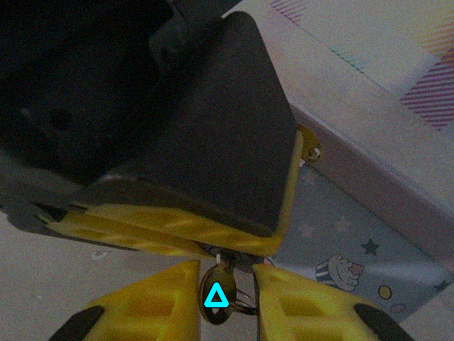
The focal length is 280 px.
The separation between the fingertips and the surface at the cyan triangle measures one centimetre.
